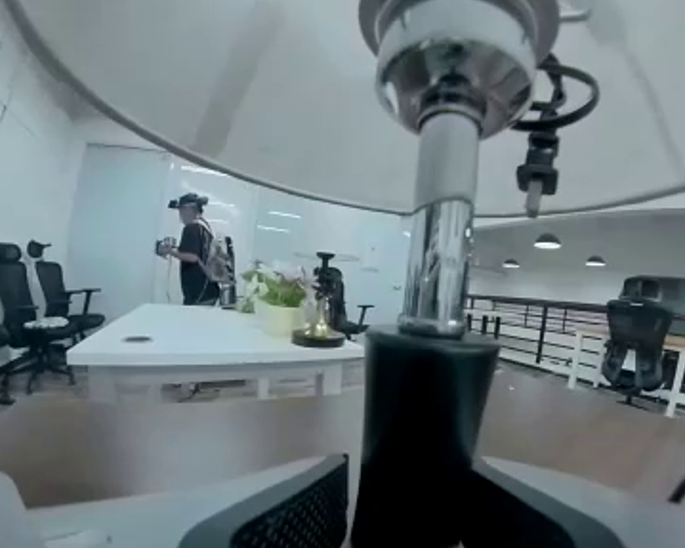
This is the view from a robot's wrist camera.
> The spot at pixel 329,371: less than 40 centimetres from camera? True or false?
false
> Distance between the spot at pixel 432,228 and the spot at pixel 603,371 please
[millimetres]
2506 millimetres
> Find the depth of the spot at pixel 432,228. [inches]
2.9 inches
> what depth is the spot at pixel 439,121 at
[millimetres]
83 millimetres
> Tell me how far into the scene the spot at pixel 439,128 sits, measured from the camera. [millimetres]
82 millimetres
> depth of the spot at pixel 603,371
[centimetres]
152.4 centimetres
